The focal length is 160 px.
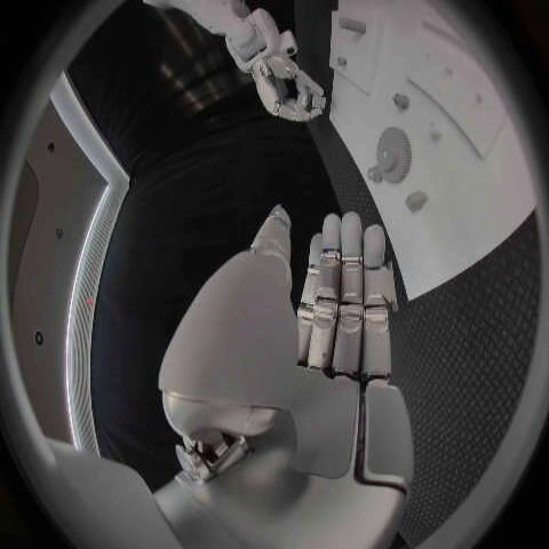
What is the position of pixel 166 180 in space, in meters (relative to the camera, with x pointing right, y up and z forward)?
(-0.972, 0.671, 1.083)

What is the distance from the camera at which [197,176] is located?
39.79 inches

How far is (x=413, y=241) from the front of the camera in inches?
6.16

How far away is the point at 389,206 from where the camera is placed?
0.191 metres

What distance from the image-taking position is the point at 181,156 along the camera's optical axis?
1165mm

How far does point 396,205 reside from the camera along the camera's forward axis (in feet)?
0.577

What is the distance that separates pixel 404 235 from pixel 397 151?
3.58 inches

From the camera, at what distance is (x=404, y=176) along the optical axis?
0.483ft

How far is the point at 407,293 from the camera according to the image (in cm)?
17.9

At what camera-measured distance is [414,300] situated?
6.56 inches

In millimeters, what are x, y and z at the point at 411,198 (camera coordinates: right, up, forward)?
(146, 67, 126)

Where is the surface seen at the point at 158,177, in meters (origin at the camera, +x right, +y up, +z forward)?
(-1.125, 0.742, 1.129)

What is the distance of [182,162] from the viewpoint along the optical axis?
112.2 cm
